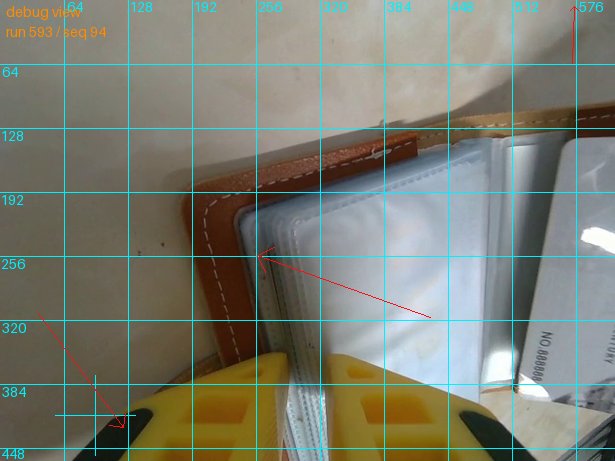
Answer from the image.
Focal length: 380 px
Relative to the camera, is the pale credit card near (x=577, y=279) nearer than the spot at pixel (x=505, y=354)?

yes

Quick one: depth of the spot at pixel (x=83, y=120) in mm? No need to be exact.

62 mm

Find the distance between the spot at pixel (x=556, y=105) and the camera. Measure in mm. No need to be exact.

117 mm

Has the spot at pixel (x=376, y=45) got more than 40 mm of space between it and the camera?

yes

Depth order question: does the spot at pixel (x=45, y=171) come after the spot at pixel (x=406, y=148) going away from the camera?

no

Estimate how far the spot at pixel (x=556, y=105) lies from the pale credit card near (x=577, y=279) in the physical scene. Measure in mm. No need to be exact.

54 mm

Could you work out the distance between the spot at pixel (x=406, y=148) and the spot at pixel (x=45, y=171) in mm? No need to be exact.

73 mm

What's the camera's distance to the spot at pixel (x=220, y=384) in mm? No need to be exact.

73 mm

